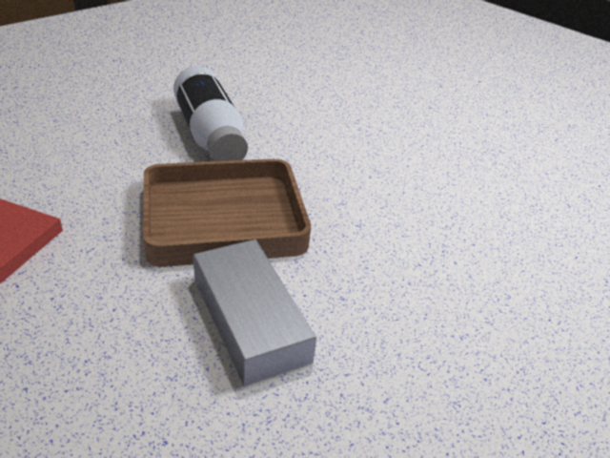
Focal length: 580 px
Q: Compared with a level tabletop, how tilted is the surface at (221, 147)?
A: approximately 90°
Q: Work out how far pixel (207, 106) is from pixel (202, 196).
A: approximately 8.1 cm
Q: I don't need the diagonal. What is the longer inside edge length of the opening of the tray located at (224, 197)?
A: approximately 10.4 cm
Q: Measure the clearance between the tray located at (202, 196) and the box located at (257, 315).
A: approximately 0.5 cm
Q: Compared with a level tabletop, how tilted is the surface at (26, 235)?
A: approximately 0°
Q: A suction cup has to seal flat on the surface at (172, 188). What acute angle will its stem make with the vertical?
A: approximately 0°
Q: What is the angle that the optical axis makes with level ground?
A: approximately 39°
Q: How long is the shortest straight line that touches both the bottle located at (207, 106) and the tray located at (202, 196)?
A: approximately 0.7 cm
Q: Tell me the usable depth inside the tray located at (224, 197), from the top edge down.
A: approximately 1.5 cm
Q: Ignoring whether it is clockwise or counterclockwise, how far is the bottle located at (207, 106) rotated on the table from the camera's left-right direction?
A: approximately 68°
